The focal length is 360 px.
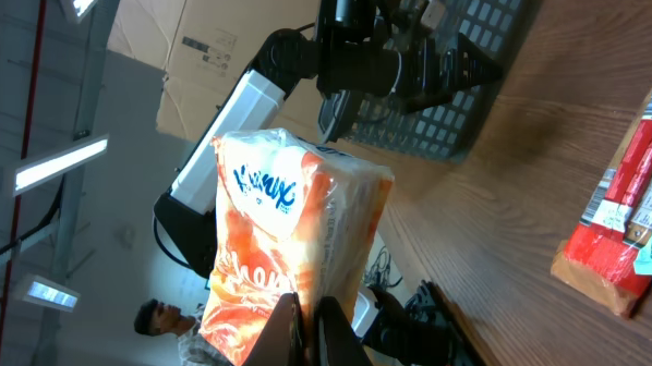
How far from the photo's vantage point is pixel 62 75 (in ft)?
9.564

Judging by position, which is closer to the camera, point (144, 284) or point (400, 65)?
point (400, 65)

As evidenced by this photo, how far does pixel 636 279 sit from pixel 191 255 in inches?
18.07

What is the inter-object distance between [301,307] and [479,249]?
55.4 cm

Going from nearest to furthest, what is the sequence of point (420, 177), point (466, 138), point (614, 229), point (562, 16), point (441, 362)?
point (614, 229), point (441, 362), point (562, 16), point (466, 138), point (420, 177)

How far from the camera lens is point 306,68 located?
404 mm

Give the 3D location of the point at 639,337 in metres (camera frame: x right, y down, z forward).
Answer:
(0.285, 0.140, 0.329)

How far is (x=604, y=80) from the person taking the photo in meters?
0.454

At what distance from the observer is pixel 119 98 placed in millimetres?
3271

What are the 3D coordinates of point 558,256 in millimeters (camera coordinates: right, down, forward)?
(263, 83, 406)

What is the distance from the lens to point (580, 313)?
38.5 centimetres

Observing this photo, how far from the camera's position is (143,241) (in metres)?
3.688

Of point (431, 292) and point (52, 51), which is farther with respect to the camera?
point (52, 51)

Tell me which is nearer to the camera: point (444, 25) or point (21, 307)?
point (444, 25)

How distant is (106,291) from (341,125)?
4.232m

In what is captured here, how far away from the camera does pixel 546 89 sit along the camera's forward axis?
0.549 m

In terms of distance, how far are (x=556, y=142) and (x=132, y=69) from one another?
11.748ft

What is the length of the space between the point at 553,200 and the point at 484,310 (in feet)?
0.603

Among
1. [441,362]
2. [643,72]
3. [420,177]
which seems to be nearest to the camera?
[643,72]

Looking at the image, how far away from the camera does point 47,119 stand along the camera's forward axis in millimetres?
3004

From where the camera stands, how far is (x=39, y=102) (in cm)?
294.9

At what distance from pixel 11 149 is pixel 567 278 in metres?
3.896

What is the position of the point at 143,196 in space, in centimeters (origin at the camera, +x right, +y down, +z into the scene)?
(-187.9, 14.1, 355.8)
